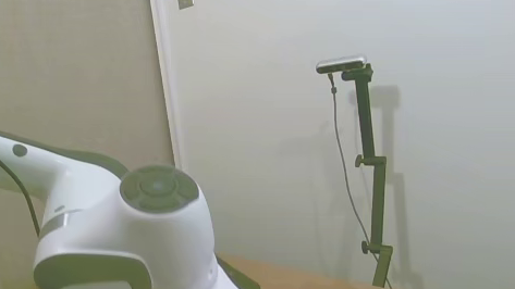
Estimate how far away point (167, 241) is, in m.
0.383
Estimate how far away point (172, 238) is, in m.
0.383
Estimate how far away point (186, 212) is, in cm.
38.4
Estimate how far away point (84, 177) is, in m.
0.462
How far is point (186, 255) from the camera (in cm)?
40.0
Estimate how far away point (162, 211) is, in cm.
37.1
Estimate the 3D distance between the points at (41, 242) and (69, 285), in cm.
6.1
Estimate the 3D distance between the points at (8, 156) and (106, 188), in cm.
10.2
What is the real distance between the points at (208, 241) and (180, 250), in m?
0.036
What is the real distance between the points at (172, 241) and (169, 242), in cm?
0.3
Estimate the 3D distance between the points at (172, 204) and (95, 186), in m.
0.119
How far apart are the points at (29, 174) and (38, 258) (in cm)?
9.8
